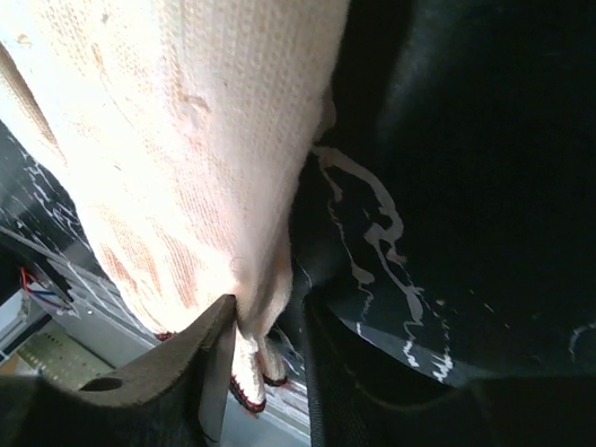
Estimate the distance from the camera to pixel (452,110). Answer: approximately 7.4cm
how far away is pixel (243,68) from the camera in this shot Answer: approximately 7.4cm
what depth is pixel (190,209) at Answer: approximately 11.7cm
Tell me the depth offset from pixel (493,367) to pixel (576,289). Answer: approximately -3.2cm
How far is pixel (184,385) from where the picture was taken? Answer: approximately 7.0cm
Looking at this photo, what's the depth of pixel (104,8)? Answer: approximately 8.7cm
